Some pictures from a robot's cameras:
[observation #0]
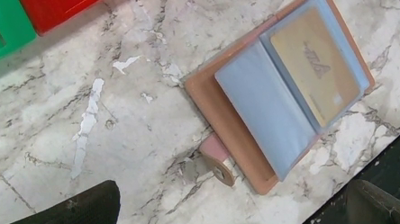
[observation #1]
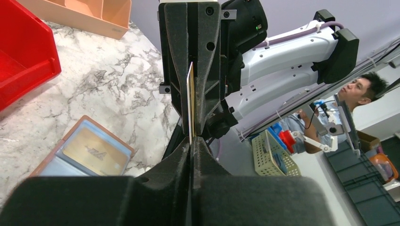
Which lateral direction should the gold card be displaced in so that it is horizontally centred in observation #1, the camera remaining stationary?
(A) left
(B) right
B
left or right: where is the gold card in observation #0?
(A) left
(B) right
B
